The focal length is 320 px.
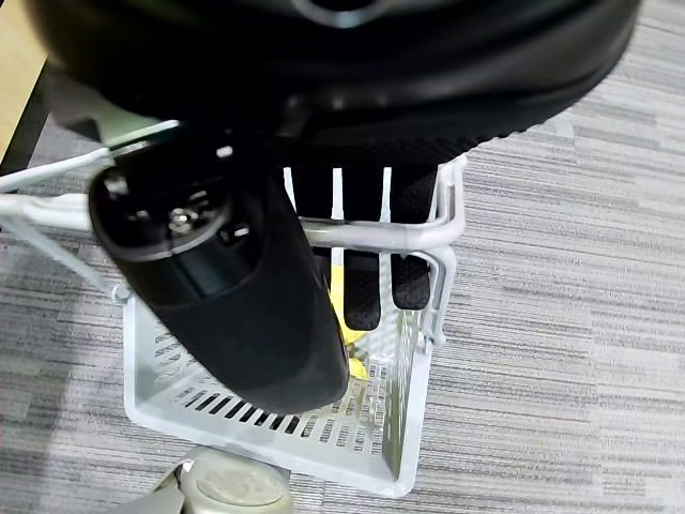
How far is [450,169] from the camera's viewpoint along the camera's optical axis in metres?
0.12

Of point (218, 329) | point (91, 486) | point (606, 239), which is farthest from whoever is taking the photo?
point (606, 239)

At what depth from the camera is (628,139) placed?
77.4 centimetres

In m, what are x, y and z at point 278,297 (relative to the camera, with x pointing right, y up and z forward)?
(-0.012, -0.006, 0.062)

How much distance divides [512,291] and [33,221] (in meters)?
0.70

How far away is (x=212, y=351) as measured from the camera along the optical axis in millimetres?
64

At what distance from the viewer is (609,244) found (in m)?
0.69

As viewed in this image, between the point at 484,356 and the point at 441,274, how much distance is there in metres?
0.56

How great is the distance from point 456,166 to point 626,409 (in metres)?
0.74

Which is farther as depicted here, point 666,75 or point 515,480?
point 666,75

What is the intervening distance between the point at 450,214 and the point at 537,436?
0.64m

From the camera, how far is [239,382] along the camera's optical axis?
7.2cm

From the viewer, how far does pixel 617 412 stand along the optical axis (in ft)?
1.94

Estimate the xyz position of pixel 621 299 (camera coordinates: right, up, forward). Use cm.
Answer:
(56.8, -6.7, 65.7)

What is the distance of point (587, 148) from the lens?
29.93 inches

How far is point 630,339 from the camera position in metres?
0.63

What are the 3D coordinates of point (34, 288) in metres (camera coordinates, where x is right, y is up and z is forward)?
(-0.568, -0.041, 0.592)

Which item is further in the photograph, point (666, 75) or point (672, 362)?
point (666, 75)

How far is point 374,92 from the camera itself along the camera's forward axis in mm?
45

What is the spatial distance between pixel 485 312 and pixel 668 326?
0.38 meters

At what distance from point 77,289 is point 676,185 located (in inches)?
51.20

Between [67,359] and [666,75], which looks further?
[666,75]

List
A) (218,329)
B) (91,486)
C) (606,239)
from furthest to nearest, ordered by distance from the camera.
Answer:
(606,239) > (91,486) > (218,329)
